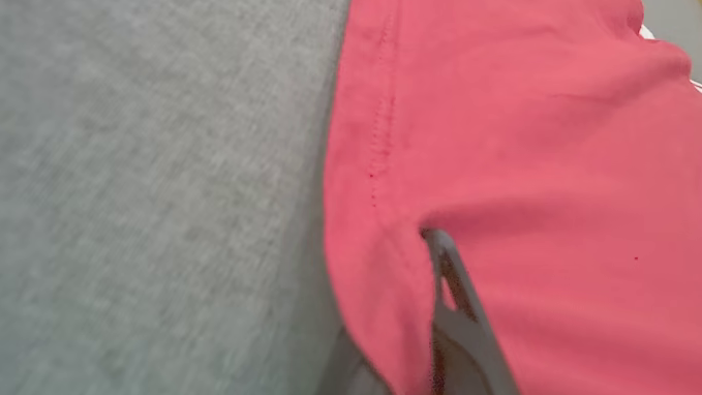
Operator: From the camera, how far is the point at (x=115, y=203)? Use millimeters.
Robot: 91 millimeters.
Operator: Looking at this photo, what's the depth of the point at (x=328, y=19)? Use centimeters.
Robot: It's 13.9 centimeters away.
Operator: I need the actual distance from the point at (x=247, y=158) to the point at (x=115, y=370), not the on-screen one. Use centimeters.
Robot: approx 4.6 centimeters
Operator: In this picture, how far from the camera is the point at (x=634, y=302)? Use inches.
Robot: I'd estimate 5.5 inches.
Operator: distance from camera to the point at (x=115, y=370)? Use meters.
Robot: Depth: 0.081 meters.
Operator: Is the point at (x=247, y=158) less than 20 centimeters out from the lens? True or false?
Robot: true
